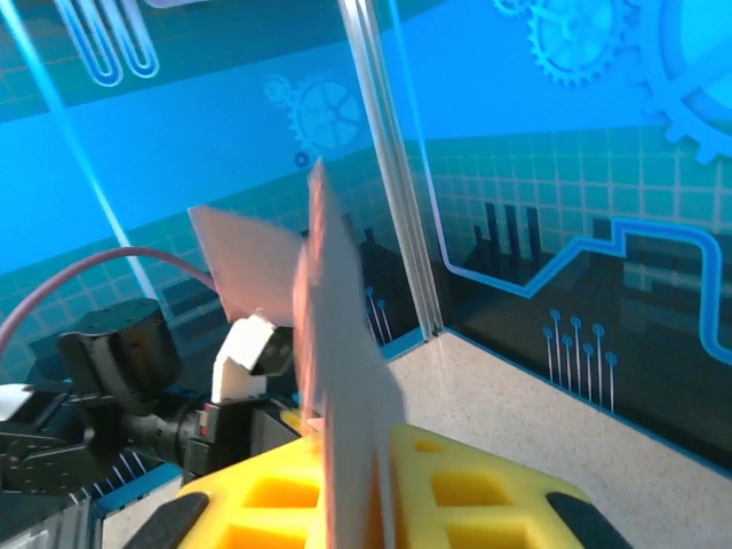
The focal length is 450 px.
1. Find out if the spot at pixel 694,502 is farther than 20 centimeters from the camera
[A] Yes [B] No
A
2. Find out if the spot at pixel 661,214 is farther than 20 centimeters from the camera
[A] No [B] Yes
B
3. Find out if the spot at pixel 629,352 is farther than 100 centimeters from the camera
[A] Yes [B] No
B
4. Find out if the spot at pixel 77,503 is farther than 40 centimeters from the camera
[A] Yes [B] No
A
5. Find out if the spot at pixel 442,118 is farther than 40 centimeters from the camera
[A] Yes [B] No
A
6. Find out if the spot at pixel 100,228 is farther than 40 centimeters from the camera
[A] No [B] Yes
B
